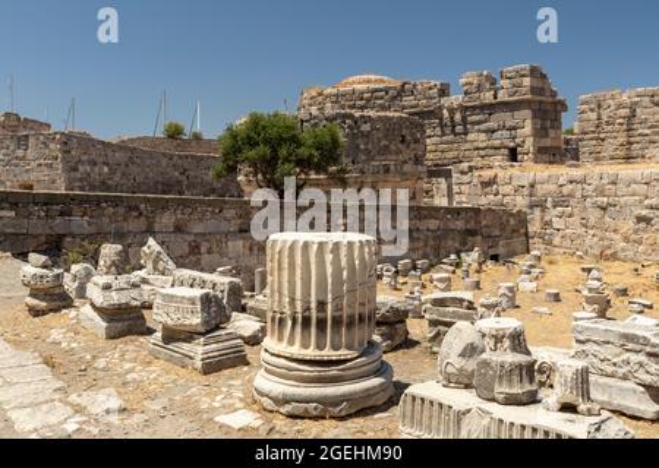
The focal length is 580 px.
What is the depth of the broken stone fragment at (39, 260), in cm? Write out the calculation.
Edge pixels: (27, 258), (52, 262)
Physical size ≈ 37.1 cm
Size in the image = sqrt((52 - 27)^2 + (262 - 258)^2) = 25 px
Distance from the camera = focal length * physical size / size in the image = 580 * 37.1 / 25 = 860.7 cm
